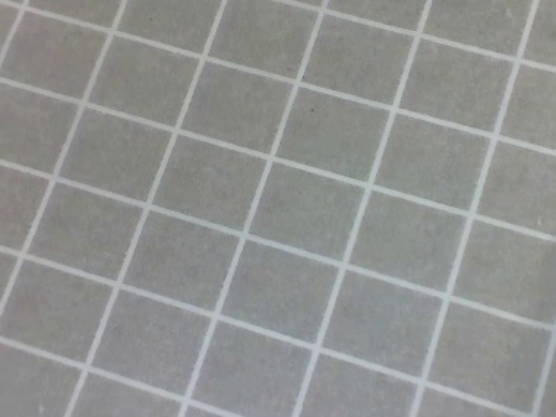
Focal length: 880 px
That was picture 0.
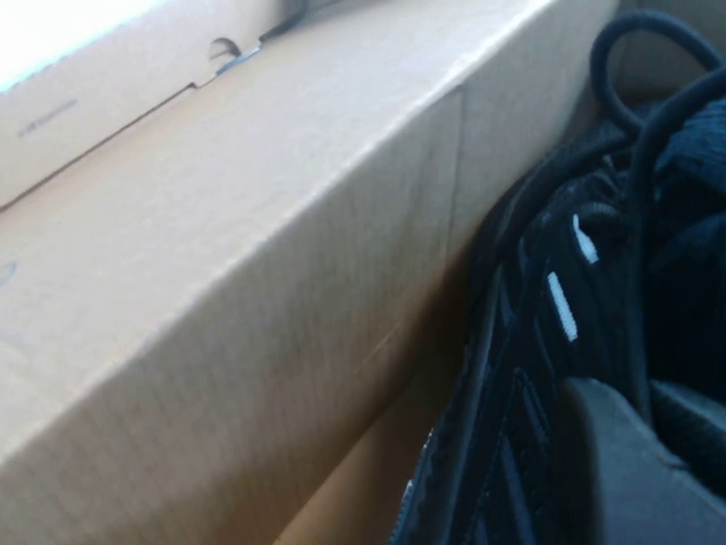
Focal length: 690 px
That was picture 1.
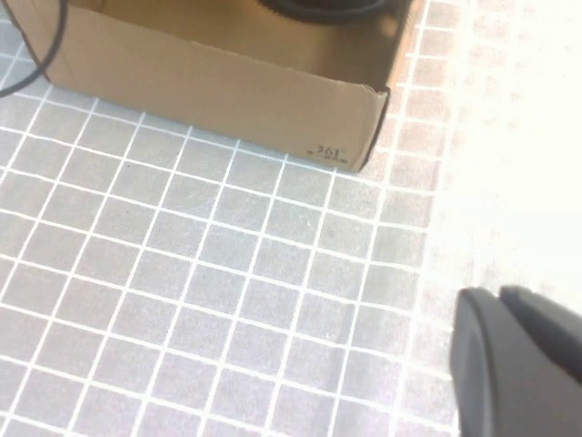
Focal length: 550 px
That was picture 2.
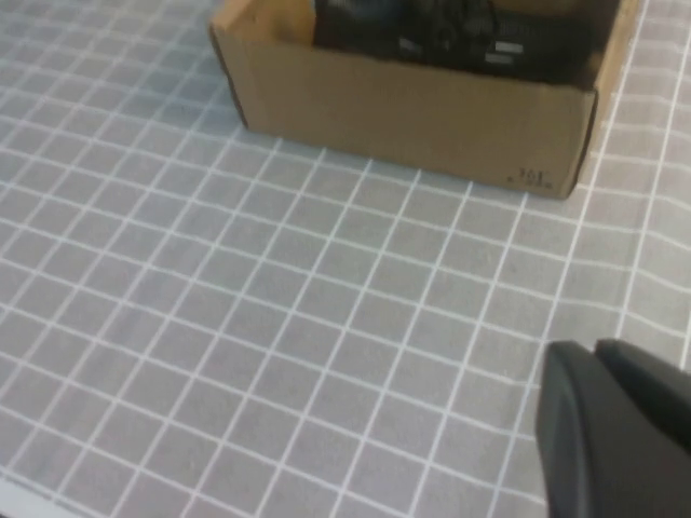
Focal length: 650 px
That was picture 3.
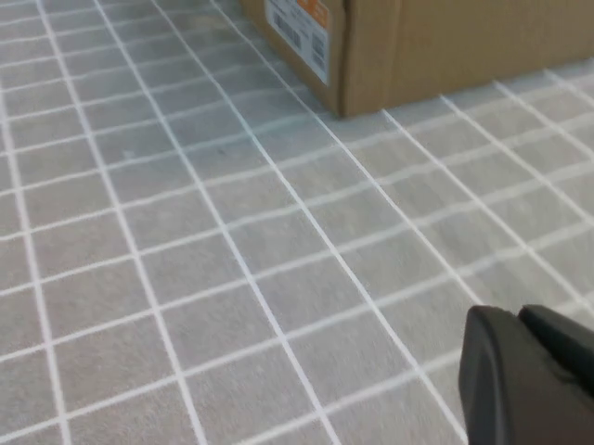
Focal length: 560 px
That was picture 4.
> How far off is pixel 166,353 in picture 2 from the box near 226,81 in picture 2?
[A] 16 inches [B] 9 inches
[B] 9 inches
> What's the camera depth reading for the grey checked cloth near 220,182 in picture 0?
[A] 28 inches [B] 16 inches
[B] 16 inches
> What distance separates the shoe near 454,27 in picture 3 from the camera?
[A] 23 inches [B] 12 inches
[A] 23 inches
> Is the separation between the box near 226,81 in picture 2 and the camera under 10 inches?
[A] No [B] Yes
[A] No
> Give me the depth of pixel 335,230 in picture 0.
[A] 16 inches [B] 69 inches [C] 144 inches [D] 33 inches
[A] 16 inches
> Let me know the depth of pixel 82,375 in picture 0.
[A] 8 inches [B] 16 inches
[B] 16 inches
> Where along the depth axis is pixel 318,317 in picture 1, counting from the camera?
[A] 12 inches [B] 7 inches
[B] 7 inches
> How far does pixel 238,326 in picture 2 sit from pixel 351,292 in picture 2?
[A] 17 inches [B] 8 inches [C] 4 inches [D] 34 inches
[C] 4 inches
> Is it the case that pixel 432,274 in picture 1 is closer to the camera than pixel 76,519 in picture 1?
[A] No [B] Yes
[A] No
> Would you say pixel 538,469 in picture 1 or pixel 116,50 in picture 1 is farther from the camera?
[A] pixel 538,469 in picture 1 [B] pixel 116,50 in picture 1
[B] pixel 116,50 in picture 1
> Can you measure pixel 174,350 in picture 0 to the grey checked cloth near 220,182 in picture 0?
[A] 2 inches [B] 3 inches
[B] 3 inches
